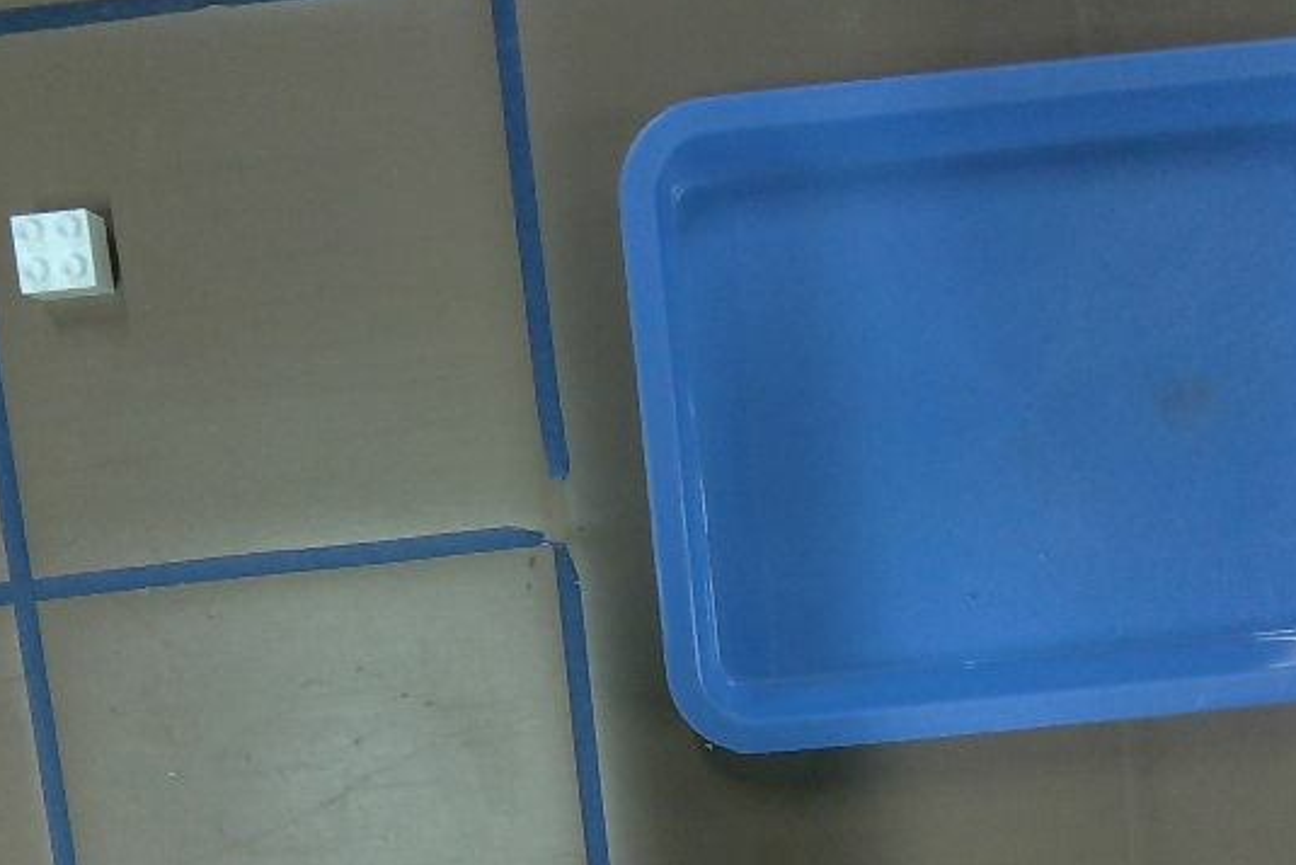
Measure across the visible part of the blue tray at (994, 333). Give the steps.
Real size: about 26.3 cm
Edge pixels: (978, 70), (1042, 723)
Size in pixels = sqrt((1042 - 978)^2 + (723 - 70)^2) = 656 px
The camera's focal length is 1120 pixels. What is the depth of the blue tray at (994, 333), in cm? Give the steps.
Distance from the camera = focal length * real size / size in pixels = 1120 * 26.3 / 656 = 44.9 cm
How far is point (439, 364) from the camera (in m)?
0.48
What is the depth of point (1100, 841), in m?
0.50
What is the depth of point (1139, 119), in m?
0.46
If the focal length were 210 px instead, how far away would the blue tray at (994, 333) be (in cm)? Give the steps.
Distance from the camera = focal length * real size / size in pixels = 210 * 26.3 / 656 = 8.4 cm
